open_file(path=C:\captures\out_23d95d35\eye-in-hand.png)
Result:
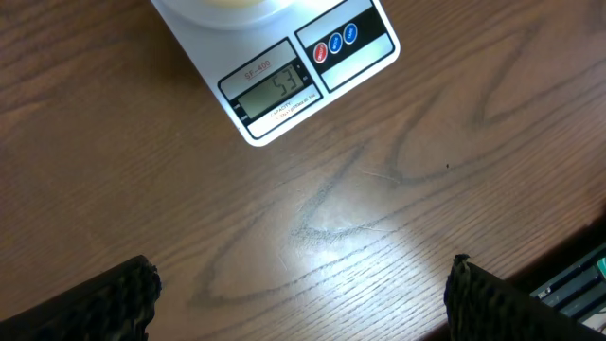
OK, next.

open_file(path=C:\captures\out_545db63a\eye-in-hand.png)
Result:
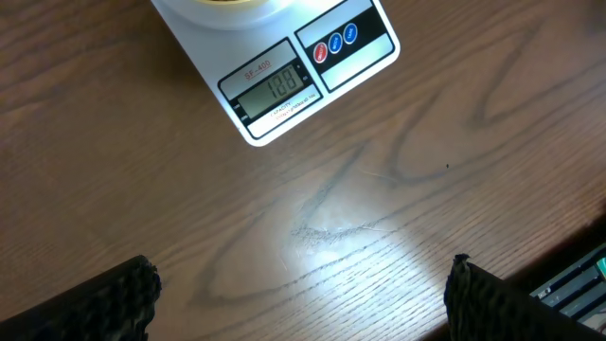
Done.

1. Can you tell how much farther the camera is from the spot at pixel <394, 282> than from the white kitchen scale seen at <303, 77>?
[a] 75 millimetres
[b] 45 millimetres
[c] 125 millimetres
b
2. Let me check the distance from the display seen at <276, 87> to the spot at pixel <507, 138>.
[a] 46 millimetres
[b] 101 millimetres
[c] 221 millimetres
c
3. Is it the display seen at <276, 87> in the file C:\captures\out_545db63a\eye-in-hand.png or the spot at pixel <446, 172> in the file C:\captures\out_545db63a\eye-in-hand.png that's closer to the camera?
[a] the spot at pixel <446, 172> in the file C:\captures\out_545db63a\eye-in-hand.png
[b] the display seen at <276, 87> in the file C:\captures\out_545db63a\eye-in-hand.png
b
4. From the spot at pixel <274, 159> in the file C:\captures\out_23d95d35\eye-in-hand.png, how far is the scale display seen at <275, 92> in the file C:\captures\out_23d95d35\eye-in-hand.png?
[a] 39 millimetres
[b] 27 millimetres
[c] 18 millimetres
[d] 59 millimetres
d
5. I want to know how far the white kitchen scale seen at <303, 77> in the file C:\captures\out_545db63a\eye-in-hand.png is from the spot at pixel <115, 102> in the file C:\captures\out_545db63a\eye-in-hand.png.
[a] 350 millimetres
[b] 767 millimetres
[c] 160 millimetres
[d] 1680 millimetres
c
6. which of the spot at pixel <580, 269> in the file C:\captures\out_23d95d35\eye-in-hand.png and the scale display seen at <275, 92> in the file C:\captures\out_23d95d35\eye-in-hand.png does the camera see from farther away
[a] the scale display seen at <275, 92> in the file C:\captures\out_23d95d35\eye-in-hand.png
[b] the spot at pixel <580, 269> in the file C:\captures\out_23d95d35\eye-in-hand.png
b
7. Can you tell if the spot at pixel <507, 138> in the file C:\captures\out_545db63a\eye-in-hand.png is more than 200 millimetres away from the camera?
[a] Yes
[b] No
a
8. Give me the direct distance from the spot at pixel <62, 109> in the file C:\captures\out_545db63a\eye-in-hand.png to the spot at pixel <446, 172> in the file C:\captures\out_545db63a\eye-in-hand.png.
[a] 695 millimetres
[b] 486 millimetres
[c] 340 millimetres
c
